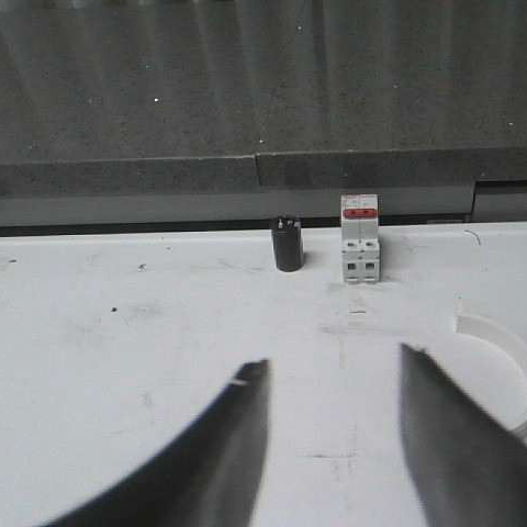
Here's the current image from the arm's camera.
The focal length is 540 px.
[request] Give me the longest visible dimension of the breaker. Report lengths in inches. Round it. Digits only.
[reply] 3
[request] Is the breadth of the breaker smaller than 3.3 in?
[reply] yes
